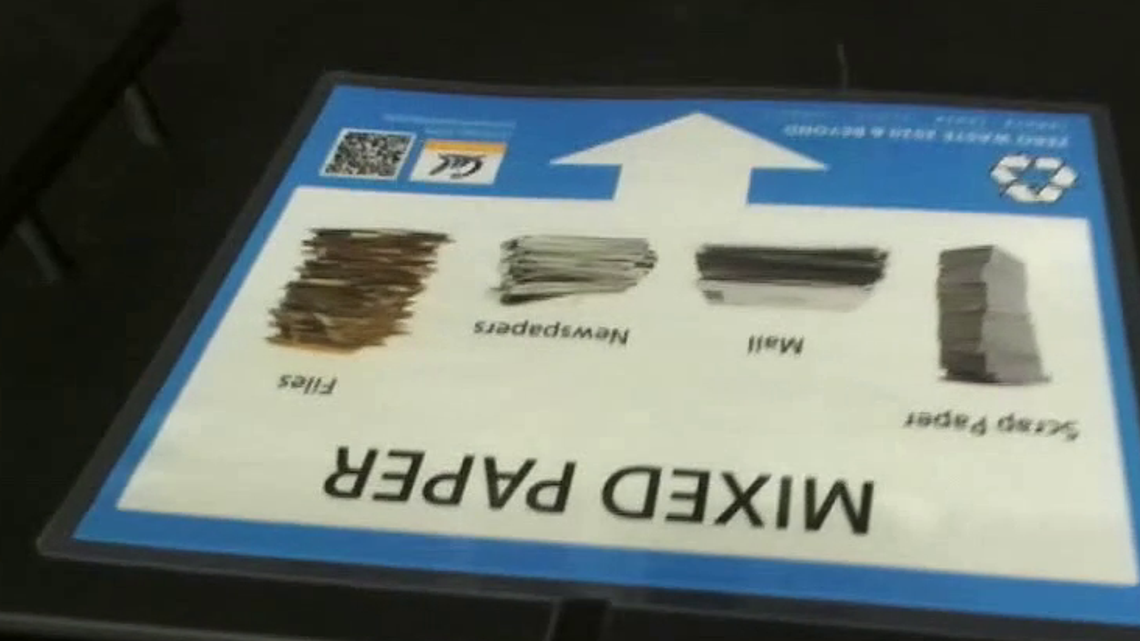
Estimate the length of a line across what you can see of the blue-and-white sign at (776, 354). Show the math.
Physical size ~ 29.0 cm
Endpoints: (192, 324), (1136, 373)
Size in pixels = sqrt((1136 - 192)**2 + (373 - 324)**2) = 945 px
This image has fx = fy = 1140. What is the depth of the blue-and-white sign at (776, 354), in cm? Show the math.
Depth = focal length * physical size / size in pixels = 1140 * 29.0 / 945 = 35.0 cm
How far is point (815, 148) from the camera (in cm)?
41.3
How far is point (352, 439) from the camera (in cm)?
32.7
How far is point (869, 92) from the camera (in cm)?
43.7
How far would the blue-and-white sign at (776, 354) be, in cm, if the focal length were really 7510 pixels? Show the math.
Depth = focal length * physical size / size in pixels = 7510 * 29.0 / 945 = 230.5 cm
